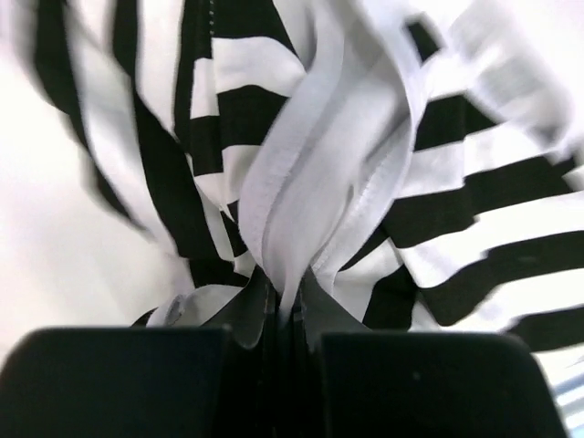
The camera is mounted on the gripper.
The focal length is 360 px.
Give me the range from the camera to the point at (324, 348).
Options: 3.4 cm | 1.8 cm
3.4 cm
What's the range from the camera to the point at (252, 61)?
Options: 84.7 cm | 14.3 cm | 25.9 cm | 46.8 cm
14.3 cm
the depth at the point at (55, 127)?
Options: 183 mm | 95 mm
183 mm
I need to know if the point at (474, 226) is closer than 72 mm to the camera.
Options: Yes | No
No
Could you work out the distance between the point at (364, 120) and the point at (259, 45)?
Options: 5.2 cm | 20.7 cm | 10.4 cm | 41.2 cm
5.2 cm
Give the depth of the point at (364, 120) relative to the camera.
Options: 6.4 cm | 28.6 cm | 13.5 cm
13.5 cm
